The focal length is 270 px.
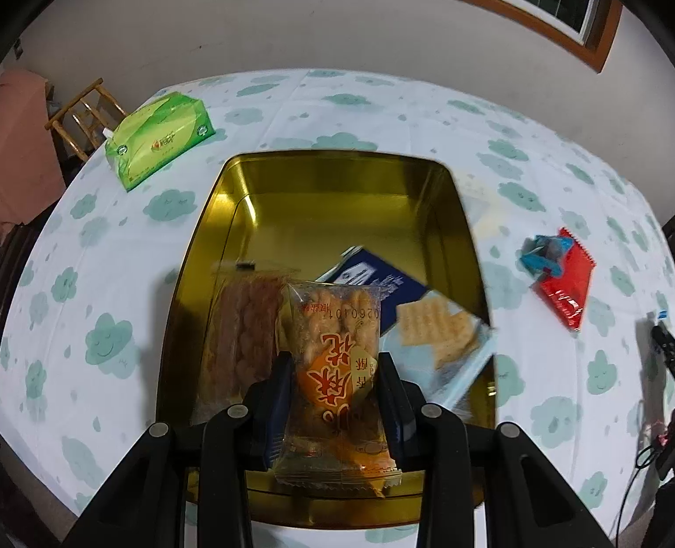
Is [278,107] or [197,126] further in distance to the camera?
[278,107]

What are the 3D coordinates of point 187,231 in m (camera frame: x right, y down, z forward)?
(-0.134, -0.040, 0.215)

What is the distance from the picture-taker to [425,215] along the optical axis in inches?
8.76

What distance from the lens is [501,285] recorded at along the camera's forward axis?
0.196 metres

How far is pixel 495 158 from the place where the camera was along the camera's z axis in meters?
0.280

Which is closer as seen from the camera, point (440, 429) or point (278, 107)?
point (440, 429)

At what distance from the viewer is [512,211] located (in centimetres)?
23.8

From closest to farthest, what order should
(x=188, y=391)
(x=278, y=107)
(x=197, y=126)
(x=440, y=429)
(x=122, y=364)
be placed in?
(x=440, y=429) < (x=188, y=391) < (x=122, y=364) < (x=197, y=126) < (x=278, y=107)

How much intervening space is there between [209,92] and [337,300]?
480 mm

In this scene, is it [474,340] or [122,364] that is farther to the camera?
[122,364]

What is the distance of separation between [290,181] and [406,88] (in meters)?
0.316

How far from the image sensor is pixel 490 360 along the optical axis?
12.0 centimetres

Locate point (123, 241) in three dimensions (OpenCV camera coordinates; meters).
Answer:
(-0.218, -0.038, 0.212)

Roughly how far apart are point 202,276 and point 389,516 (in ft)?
0.653

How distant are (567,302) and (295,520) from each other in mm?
272

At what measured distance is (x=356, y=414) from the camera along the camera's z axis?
9.7 centimetres

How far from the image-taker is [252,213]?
22.0 centimetres

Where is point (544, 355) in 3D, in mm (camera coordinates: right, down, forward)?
(170, 63, 167)

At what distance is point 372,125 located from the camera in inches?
11.57

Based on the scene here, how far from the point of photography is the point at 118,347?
0.534ft

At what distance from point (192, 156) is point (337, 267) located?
0.240 meters

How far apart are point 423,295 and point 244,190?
0.168m

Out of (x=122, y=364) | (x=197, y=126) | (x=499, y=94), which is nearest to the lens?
(x=122, y=364)
